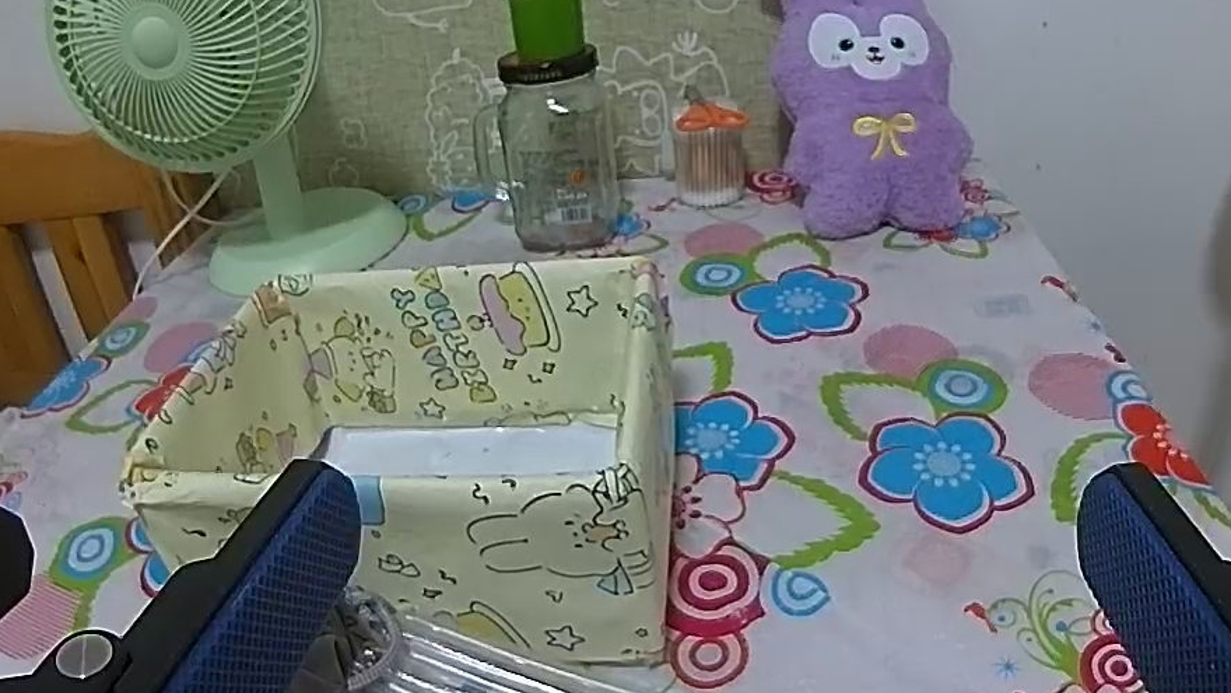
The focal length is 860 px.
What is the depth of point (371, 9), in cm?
68.8
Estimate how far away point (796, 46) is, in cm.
63.9
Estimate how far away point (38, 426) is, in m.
0.425
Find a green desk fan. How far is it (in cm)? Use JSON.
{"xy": [185, 6], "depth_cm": 45.4}
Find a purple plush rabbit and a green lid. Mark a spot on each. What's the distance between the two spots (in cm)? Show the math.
Purple plush rabbit: pixel (862, 56), depth: about 61.6 cm
Green lid: pixel (543, 18), depth: about 56.8 cm
Gap across the image: about 22.5 cm
Depth gap = 61.6 - 56.8 = 4.8 cm
Distance = sqrt(gap across the image^2 + depth gap^2) = sqrt(22.5^2 + 4.8^2) = 23.0 cm
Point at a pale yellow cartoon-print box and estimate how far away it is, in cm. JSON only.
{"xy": [535, 556], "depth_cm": 25.9}
